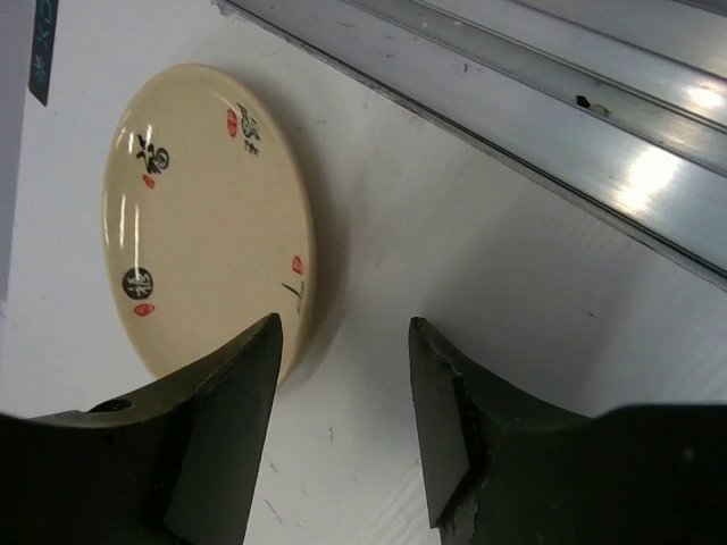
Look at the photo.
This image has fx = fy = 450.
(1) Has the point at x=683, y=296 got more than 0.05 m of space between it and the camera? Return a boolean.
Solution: true
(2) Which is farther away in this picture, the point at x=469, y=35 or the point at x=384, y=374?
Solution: Comparing the point at x=384, y=374 and the point at x=469, y=35, the more distant object is the point at x=384, y=374.
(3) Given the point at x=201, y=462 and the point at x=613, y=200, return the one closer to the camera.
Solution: Comparing the point at x=201, y=462 and the point at x=613, y=200, the smaller distance from the camera belongs to the point at x=201, y=462.
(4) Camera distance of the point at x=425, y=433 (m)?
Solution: The distance from the camera to the point at x=425, y=433 comes out to 0.116 m.
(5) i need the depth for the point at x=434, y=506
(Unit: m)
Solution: From the viewpoint of this photo, the point at x=434, y=506 is 0.101 m away.
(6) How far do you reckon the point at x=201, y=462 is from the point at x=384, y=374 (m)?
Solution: The distance of the point at x=201, y=462 from the point at x=384, y=374 is about 0.093 m.
